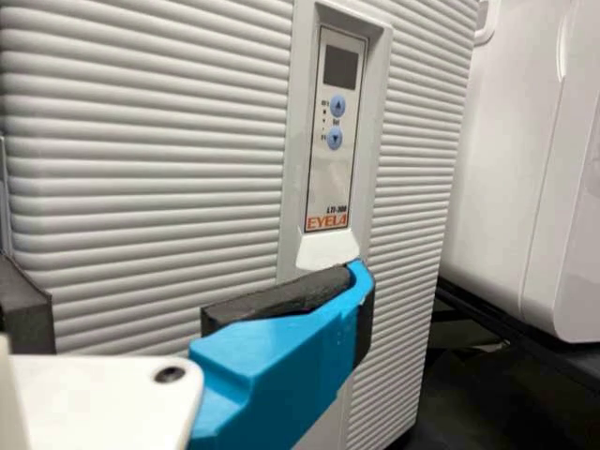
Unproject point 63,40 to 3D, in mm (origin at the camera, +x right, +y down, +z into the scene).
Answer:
(-86, -66, 155)

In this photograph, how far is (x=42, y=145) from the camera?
0.159 meters

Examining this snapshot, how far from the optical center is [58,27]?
0.153 metres

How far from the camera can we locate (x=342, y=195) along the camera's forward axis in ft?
0.894

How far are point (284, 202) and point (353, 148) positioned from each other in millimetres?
65

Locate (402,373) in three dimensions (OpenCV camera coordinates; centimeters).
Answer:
(9.5, 13.6, 38.0)

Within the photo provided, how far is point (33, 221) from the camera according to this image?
0.163 meters

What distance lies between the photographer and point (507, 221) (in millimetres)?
365

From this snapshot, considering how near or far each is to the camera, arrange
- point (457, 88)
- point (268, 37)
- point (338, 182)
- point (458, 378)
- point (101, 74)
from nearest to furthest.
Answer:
point (101, 74) → point (268, 37) → point (338, 182) → point (457, 88) → point (458, 378)

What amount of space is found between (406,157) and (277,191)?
0.409 feet

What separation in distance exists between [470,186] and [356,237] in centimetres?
17.7

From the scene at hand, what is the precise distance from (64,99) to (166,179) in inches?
1.96

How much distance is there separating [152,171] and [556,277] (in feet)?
0.993

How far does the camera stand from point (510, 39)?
0.354 metres

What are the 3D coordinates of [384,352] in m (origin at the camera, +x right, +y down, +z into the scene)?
(0.072, 0.108, 0.350)

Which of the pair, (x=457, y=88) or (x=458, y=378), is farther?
(x=458, y=378)

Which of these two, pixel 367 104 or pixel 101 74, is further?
pixel 367 104

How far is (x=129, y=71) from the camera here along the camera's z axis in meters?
0.171

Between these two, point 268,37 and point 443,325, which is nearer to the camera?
point 268,37

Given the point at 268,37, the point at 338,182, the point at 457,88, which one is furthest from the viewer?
the point at 457,88

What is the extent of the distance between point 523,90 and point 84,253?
13.41 inches

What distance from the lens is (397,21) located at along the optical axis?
0.897 ft

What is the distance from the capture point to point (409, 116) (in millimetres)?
303
